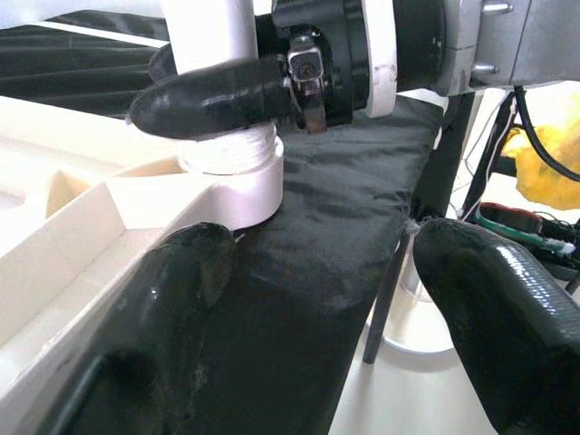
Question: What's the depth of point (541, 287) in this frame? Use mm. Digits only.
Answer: 63

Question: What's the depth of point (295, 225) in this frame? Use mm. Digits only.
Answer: 215

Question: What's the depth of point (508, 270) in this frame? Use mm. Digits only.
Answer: 66

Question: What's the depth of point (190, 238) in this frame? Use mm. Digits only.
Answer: 83

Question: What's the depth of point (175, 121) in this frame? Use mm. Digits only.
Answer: 135

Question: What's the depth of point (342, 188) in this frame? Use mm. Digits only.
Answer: 238

